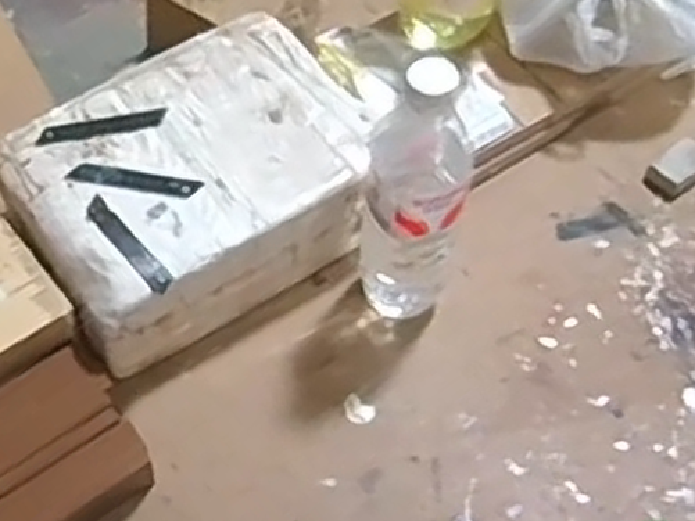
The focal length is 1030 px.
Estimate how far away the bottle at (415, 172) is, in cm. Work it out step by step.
Edge pixels: (435, 55), (398, 323)
Actual size: about 19.1 cm
Size in the image = sqrt((435 - 398)^2 + (323 - 55)^2) = 271 px
Distance = focal length * actual size / size in the image = 1030 * 19.1 / 271 = 72.6 cm
